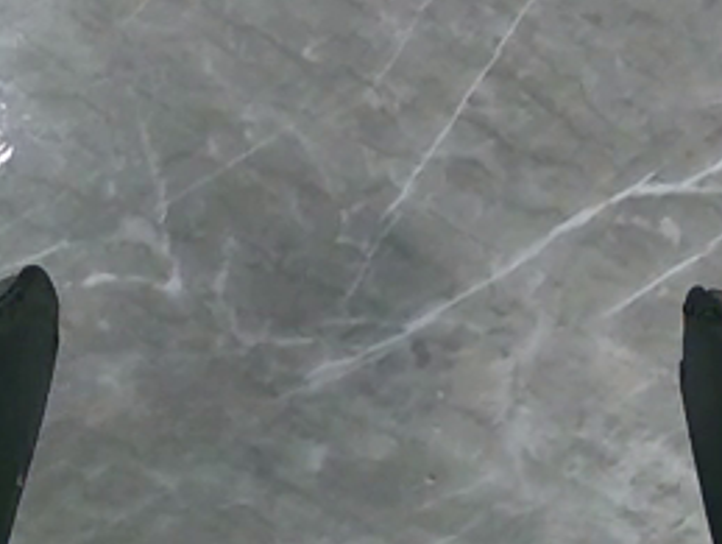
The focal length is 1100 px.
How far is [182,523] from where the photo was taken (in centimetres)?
30.6

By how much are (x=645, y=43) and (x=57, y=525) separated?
20.4 cm

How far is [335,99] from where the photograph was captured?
0.277m

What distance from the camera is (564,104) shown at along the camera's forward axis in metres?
0.291

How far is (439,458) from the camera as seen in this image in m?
0.316

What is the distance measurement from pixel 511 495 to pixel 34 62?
0.180 m

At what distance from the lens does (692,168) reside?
304 mm

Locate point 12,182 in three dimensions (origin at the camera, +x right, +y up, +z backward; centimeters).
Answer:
(-8.5, 2.2, -26.8)

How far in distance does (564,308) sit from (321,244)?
7.3cm

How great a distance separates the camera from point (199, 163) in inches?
10.85

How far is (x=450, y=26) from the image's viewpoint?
0.277 metres

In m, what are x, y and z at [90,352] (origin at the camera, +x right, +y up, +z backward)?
(-0.069, -0.020, -0.286)

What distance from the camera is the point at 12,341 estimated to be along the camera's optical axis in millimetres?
137

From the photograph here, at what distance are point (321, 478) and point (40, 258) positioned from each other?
0.098 m

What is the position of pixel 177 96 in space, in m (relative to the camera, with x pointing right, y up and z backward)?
(-0.045, 0.044, -0.269)

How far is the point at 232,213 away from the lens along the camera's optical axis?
28.2 cm

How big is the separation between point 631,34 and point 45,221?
6.29 inches

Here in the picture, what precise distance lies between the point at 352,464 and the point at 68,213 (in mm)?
105
